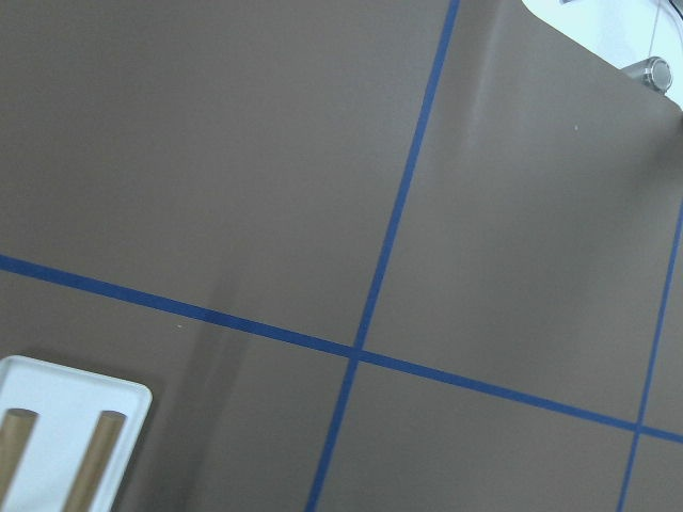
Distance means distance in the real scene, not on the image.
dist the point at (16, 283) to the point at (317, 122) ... 26.7cm.
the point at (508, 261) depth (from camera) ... 52.6cm.
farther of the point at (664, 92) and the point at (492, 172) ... The point at (664, 92).
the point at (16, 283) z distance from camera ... 35.3cm.
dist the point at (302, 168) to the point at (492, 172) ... 20.9cm.
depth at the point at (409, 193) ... 47.9cm.
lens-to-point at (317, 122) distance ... 44.2cm.
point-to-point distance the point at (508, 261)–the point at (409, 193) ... 13.8cm.
